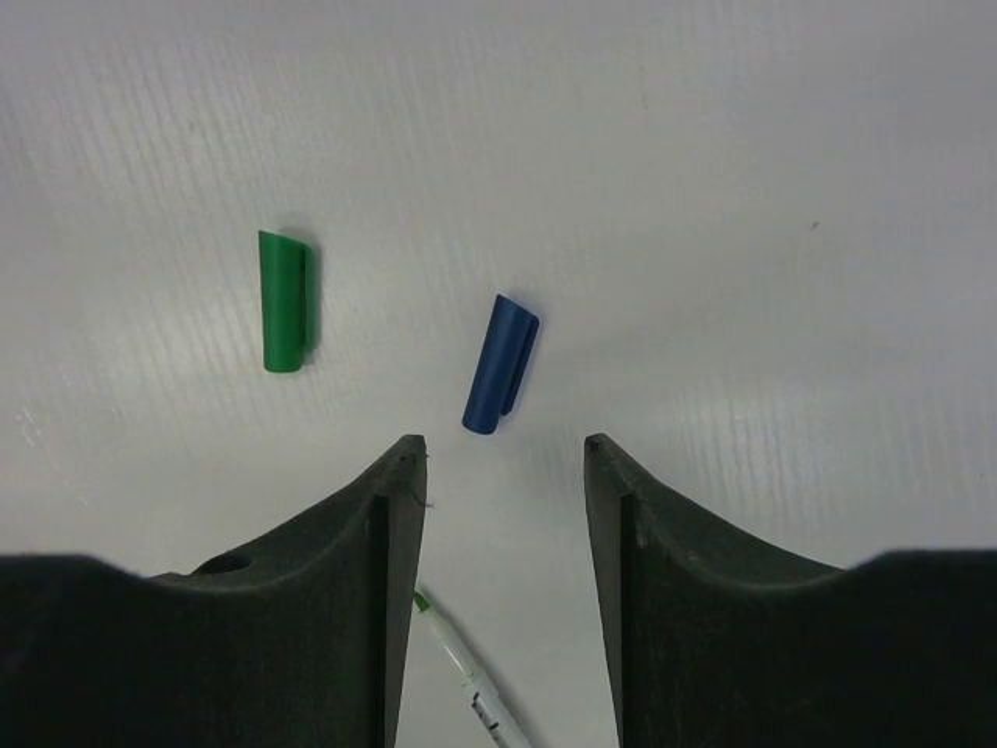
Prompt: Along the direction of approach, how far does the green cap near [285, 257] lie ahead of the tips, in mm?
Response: Around 58 mm forward.

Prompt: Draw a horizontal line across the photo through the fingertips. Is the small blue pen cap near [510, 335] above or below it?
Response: In the photo, the small blue pen cap near [510, 335] is above the fingertips.

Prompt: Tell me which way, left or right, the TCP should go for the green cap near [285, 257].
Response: Looks like left.

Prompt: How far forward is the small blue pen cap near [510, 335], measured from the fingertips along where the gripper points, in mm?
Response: About 41 mm, forward only.

